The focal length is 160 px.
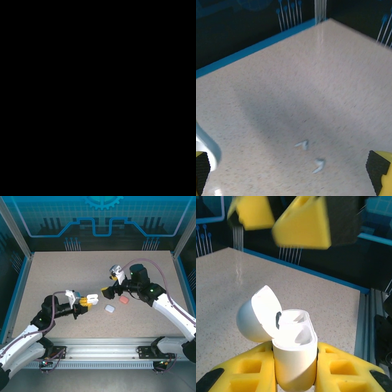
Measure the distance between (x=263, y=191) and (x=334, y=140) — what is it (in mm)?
196

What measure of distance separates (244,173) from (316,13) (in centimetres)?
76.2

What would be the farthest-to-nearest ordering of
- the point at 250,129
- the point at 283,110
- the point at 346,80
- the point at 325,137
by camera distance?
the point at 346,80 → the point at 283,110 → the point at 250,129 → the point at 325,137

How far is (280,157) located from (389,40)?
53.5cm

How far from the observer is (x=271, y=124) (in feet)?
1.451

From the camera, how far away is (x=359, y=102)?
1.499 feet

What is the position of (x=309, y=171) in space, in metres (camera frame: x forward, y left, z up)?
(0.354, -0.034, -0.161)

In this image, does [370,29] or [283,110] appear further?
[370,29]

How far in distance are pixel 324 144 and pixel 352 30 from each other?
52.6 centimetres

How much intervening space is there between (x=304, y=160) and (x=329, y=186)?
7.4 centimetres

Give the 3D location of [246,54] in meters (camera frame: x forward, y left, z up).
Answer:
(0.688, 0.205, 0.187)

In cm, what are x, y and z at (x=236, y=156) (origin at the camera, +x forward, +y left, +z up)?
(39.4, 14.3, -14.5)

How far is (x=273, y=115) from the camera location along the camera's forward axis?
46.0 centimetres

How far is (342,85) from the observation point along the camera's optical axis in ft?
1.653

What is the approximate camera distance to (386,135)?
0.389 metres

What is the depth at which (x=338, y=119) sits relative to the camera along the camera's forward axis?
1.410 ft

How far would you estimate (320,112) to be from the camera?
450 mm

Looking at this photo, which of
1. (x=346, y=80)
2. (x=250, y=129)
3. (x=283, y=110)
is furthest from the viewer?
(x=346, y=80)

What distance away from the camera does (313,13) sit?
0.806 meters

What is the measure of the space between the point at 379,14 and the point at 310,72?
12.06 inches

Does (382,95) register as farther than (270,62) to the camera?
No

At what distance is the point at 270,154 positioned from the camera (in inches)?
15.27

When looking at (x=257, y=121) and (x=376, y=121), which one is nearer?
(x=376, y=121)
